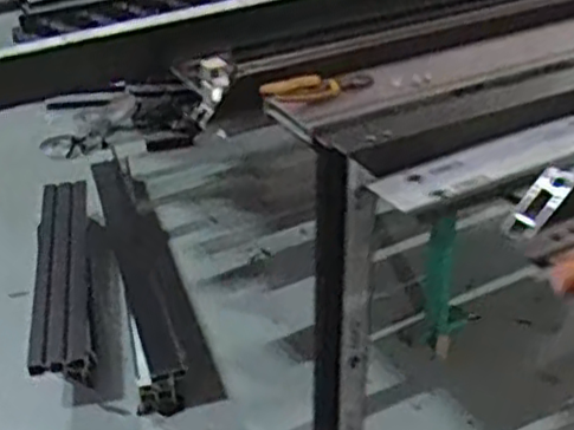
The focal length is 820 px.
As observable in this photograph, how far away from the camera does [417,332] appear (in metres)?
1.99

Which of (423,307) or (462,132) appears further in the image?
(423,307)

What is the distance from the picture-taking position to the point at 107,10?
1.42m

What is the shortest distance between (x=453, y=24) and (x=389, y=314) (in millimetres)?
990

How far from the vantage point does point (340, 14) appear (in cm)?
131.1

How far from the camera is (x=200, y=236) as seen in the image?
2.36 metres

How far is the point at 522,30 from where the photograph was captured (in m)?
1.29

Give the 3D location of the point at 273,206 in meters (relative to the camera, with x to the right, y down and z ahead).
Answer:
(-0.040, -0.027, 2.484)

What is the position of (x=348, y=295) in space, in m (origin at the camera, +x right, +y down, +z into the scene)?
(0.087, 0.116, 1.169)

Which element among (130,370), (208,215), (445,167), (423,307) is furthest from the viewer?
(208,215)

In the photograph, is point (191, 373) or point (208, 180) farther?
point (208, 180)

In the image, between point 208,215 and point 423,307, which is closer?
point 423,307

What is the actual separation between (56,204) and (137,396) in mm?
697

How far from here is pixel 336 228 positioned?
1.11 m

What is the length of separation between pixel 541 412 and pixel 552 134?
907 mm

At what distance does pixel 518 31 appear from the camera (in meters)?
1.30

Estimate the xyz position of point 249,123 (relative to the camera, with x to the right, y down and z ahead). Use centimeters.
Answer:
(-5.5, -13.2, 117.1)

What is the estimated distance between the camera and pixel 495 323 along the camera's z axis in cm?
206.8

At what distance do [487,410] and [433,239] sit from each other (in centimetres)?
46.8

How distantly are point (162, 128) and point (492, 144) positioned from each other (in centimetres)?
175.8

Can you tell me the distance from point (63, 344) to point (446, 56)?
1.12m

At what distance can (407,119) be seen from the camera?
3.509ft

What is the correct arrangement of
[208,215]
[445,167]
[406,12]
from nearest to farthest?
1. [445,167]
2. [406,12]
3. [208,215]
